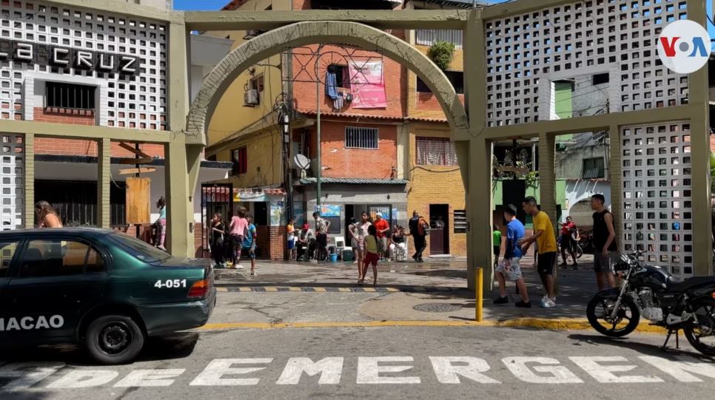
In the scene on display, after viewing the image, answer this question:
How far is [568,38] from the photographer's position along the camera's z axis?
10.8 metres

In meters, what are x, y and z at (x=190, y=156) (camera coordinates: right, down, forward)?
(-3.15, -0.82, 11.45)

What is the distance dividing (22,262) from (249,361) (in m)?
2.59

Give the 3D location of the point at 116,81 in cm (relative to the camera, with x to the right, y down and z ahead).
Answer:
(-428, -210, 1077)

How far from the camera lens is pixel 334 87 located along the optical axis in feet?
80.7

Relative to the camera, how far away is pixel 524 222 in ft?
88.2

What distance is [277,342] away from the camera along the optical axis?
289 inches

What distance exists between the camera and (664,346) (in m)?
6.84

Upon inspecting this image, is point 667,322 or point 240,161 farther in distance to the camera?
point 240,161

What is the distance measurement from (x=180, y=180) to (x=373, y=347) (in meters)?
5.74

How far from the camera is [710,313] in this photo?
6.48 metres

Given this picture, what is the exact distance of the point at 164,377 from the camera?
5895 millimetres

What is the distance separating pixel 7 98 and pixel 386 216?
16896 mm

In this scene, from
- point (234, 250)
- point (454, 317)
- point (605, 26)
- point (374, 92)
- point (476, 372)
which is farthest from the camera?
point (374, 92)

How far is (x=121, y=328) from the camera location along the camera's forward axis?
6.36 metres

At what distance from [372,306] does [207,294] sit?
382cm

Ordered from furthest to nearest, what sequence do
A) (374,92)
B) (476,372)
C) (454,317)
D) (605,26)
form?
(374,92), (605,26), (454,317), (476,372)

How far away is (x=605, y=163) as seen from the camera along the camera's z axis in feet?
96.4

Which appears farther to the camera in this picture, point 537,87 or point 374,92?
point 374,92

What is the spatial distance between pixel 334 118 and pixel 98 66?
46.8 ft

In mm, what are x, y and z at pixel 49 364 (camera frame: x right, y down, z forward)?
(-3287, 1760, 6469)

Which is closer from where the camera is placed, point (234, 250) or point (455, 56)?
point (234, 250)

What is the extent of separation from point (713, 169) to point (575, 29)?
19781mm
